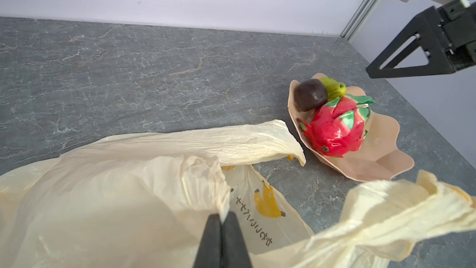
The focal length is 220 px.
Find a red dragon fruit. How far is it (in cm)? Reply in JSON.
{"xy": [333, 133], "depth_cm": 37.4}
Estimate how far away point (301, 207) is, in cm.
36.5
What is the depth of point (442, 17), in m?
0.236
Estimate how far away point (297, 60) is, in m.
0.661
